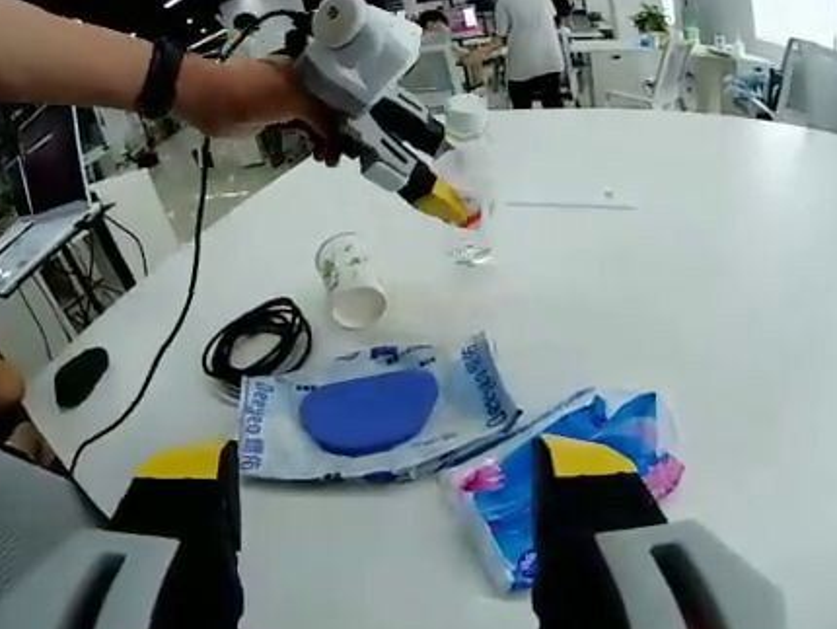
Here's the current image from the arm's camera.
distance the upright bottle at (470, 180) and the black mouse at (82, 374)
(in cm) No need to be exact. 49 cm
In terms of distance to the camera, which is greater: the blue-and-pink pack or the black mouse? the black mouse
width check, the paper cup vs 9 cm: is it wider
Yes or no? no
